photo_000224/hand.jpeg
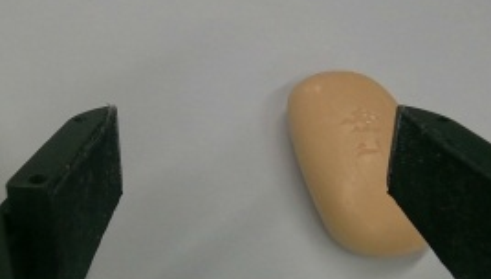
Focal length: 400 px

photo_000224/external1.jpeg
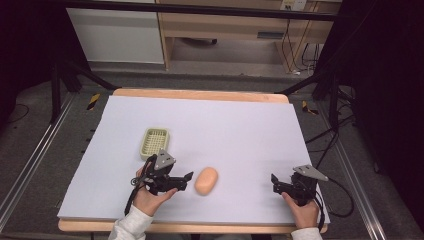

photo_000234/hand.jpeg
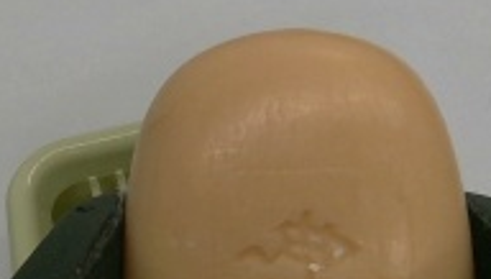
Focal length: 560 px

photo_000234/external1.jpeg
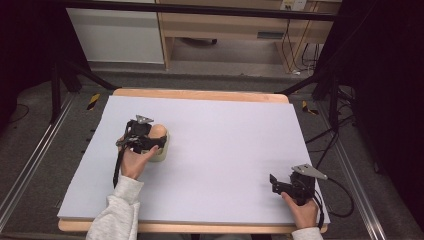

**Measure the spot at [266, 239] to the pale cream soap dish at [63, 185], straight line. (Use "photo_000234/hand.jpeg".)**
11.3 cm or so.

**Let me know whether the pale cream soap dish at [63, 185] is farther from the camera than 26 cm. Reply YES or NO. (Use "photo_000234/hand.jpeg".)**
NO

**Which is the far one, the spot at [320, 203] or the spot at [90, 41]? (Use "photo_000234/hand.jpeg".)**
The spot at [90, 41] sits farther back.

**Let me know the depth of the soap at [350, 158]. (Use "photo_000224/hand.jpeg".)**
17.1 cm from the camera.

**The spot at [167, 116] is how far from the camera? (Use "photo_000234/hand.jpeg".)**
8.5 cm.

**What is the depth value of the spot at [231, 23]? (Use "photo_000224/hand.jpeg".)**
It's roughly 24.2 cm from the lens.

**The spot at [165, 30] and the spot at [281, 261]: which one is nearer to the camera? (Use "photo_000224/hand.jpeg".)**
Pretty sure it's the spot at [281, 261].

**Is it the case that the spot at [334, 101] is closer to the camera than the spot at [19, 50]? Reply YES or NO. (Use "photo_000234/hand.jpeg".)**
YES

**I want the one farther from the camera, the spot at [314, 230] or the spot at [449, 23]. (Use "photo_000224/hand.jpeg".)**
The spot at [449, 23], by depth.

